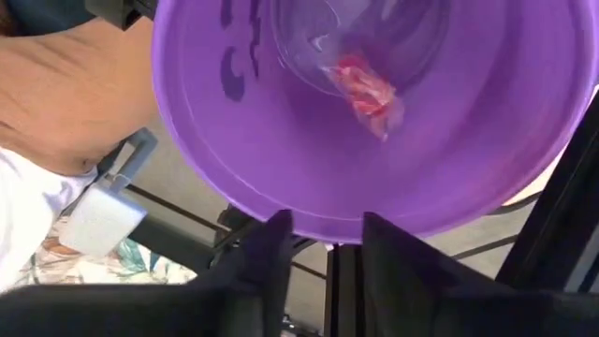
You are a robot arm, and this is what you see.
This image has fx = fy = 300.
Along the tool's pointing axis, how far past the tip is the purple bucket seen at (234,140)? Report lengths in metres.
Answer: Still 0.061 metres.
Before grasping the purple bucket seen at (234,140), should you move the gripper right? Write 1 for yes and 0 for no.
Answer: 0
